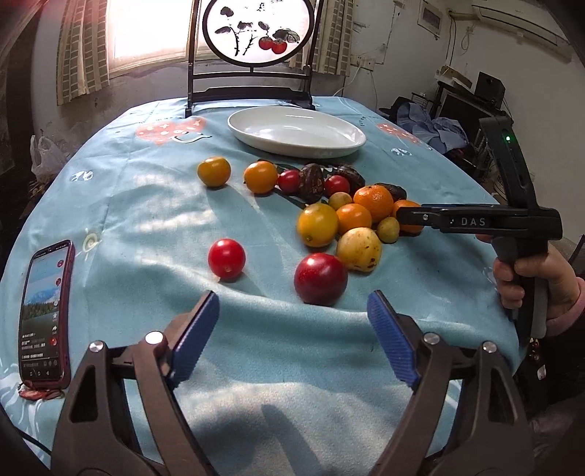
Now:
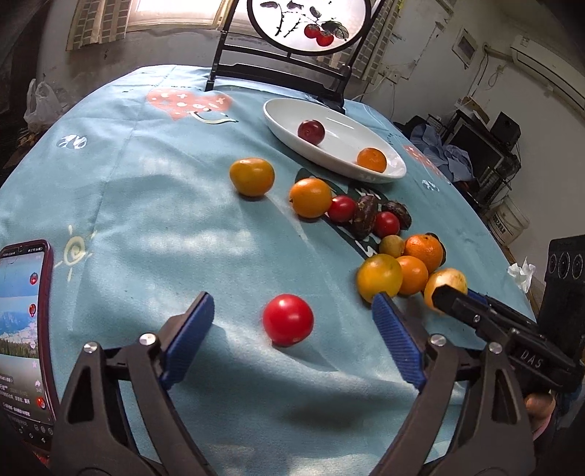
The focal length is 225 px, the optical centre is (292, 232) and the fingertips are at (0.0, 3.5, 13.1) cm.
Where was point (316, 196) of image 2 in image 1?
[263, 173]
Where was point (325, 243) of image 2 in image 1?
[275, 209]
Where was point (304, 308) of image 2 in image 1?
[236, 246]
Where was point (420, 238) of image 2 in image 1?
[365, 189]
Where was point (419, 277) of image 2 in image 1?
[359, 219]
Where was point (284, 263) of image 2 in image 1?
[237, 226]
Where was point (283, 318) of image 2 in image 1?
[219, 254]
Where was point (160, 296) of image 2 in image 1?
[145, 256]
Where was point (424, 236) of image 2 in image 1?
[368, 186]
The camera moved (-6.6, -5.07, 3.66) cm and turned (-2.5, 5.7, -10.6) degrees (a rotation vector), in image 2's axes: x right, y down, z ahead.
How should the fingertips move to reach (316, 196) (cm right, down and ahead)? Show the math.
Match in image 1: (263, 173)
Lens distortion: small
Corrected for the turn = (263, 173) rotated by (2.5, -5.7, 10.6) degrees = (252, 155)
Shift in x = 252 - 316 = -64 px
Pixels from centre = 252 - 292 = -40 px
Depth = (focal length * move right - pixels from centre * move ahead) / shift = (225 * (-6.6) - (-40) * 3.66) / (-64) = (-1485 - (-146.4)) / (-64) = -1338.6 / (-64) = 20.9 cm
Right of the camera = (x - centre x) * depth / focal length = (316 - 292) * 20.9 / 225 = 2.2 cm
Down from the camera = (y - centre y) * depth / focal length = (196 - 232) * 20.9 / 225 = -3.3 cm
From the fingertips = (right, down, depth) - fingertips = (2.2, -3.3, 20.9) - (0.0, 3.5, 13.1) = (2.2, -6.8, 7.8) cm
If I closed now, would that point be between the fingertips? no
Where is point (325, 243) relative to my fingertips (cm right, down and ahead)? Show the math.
Match in image 1: (275, 209)
Lens distortion: small
Corrected for the turn = (275, 209) rotated by (2.5, -5.7, 10.6) degrees = (258, 194)
Shift in x = 258 - 325 = -67 px
Pixels from centre = 258 - 292 = -34 px
Depth = (focal length * move right - pixels from centre * move ahead) / shift = (225 * (-6.6) - (-34) * 3.66) / (-67) = (-1485 - (-124.44)) / (-67) = -1360.56 / (-67) = 20.3 cm
Right of the camera = (x - centre x) * depth / focal length = (325 - 292) * 20.3 / 225 = 3.0 cm
Down from the camera = (y - centre y) * depth / focal length = (243 - 232) * 20.3 / 225 = 1.0 cm
From the fingertips = (right, down, depth) - fingertips = (3.0, 1.0, 20.3) - (0.0, 3.5, 13.1) = (3.0, -2.5, 7.2) cm
If I closed now, would that point be between the fingertips? no
